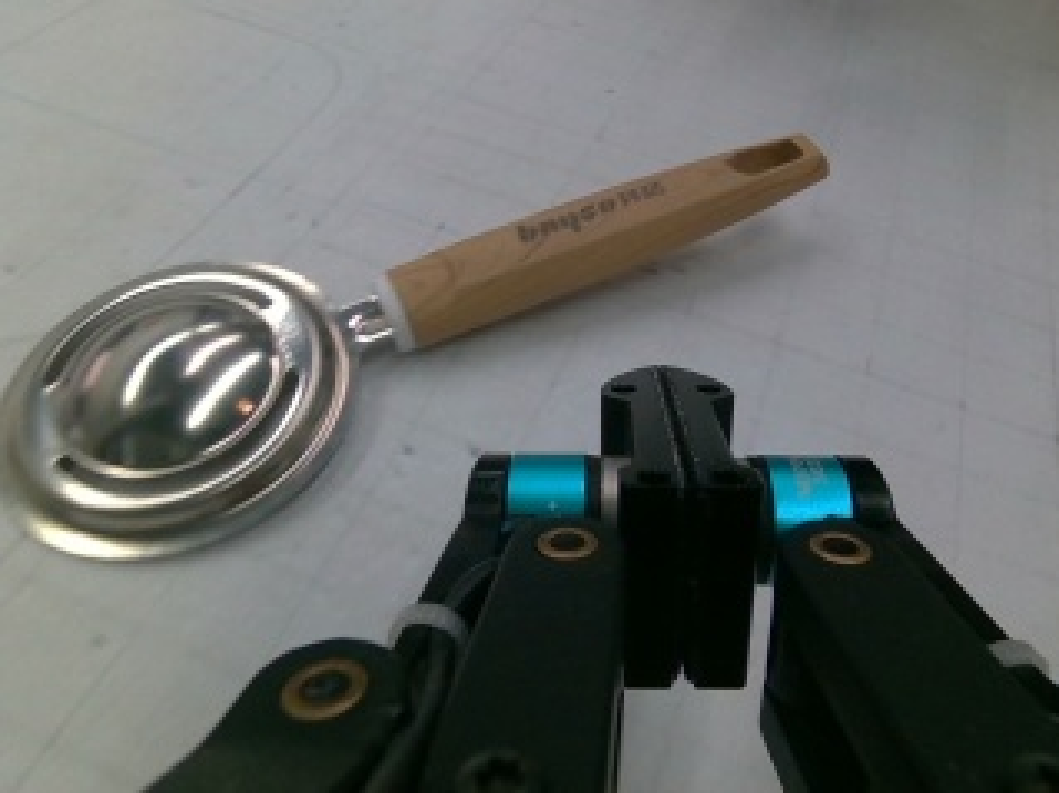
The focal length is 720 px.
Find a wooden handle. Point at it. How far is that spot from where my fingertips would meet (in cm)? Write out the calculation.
Where the fingertips would meet: pixel (652, 442), depth ≈ 11.4 cm
Wooden handle: pixel (549, 253), depth ≈ 17.0 cm
Forward = object depth - fingertip depth = 17.0 - 11.4 = 5.6 cm
Right of the fingertips ≈ -1.9 cm
Down from the fingertips ≈ -4.1 cm
Straight-line distance = √(forward² + right² + down²) = √(5.6² + (-1.9)² + (-4.1)²) = 7.2 cm
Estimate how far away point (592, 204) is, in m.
0.177
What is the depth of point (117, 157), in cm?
20.1
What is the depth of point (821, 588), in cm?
6.3
